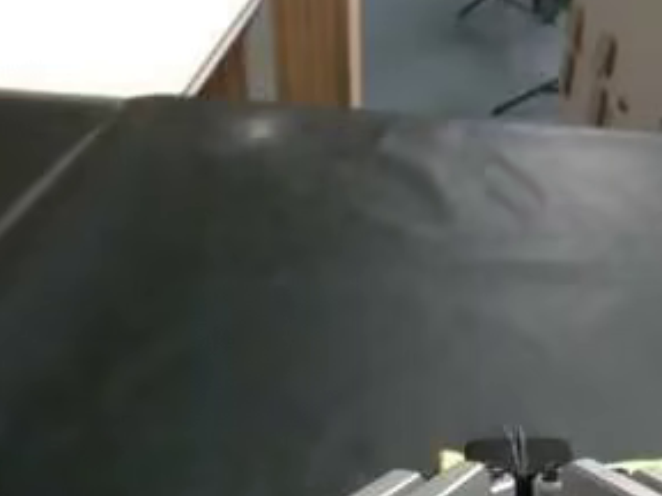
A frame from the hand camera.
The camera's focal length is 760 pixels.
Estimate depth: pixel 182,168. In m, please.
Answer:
0.542 meters
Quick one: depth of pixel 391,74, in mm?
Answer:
2795 millimeters
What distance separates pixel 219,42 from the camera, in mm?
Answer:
816 millimeters
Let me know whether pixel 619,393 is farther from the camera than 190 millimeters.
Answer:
yes
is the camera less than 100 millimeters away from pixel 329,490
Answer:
no
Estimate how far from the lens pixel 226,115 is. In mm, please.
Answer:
607 millimeters
